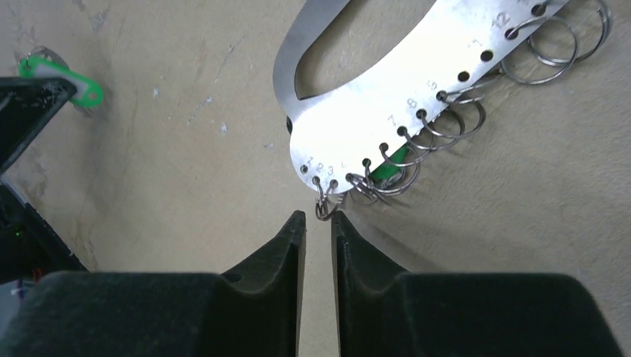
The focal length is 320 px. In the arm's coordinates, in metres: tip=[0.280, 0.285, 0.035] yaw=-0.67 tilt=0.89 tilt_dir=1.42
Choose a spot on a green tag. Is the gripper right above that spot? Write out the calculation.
Green tag: at (38, 67)
Spot straight below the gripper: (341, 207)
Error right in the picture ≈ -0.205 m
Error up in the picture ≈ 0.083 m
Picture right, in the arm's axes = (cos(yaw), sin(yaw)) = (cos(-0.67), sin(-0.67)) = (0.784, -0.621)
Picture up, in the arm's axes = (-sin(yaw), cos(yaw)) = (0.621, 0.784)
Move = error right × picture right + error up × picture up = -0.205 × (0.784, -0.621) + 0.083 × (0.621, 0.784) = (-0.109, 0.192) m
New position = tip + move = (0.280, 0.285) + (-0.109, 0.192) = (0.171, 0.477) m
Length of the move = √((-0.109)² + 0.192²) = 0.221 m
Lined up (within 0.02 m)? 0.221 ≥ 0.02, so no
